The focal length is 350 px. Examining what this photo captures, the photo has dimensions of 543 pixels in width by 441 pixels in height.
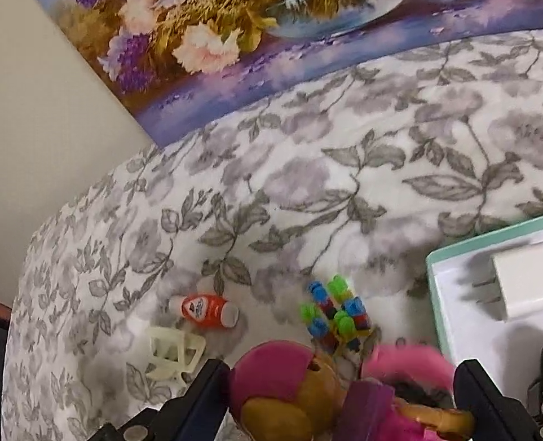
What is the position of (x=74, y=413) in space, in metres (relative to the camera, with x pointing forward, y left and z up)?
(0.334, 0.262, -0.221)

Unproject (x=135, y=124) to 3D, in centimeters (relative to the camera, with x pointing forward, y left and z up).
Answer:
(52.3, 22.6, 15.9)

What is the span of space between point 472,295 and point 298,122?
0.249 m

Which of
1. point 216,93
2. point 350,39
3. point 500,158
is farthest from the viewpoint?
point 216,93

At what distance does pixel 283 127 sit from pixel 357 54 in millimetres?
123

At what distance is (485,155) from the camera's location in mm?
234

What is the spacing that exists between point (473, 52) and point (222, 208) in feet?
1.039

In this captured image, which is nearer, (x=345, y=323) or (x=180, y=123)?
(x=345, y=323)

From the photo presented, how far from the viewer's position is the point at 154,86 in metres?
0.418

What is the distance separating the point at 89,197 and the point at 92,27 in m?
0.311

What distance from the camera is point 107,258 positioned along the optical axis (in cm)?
43.6

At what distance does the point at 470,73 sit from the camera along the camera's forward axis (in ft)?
0.934

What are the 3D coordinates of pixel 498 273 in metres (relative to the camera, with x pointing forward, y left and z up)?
(0.165, -0.128, -0.027)

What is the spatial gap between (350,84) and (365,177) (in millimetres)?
137

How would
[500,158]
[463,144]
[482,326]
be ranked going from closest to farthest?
[482,326], [500,158], [463,144]

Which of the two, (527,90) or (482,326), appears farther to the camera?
(527,90)

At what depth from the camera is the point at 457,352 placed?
178 mm

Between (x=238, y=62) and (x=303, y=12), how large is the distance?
0.097 meters

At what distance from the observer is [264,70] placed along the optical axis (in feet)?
1.289

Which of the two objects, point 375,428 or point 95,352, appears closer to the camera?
point 375,428

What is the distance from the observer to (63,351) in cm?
40.6

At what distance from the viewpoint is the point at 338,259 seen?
0.832 ft

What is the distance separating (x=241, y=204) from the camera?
1.044 feet
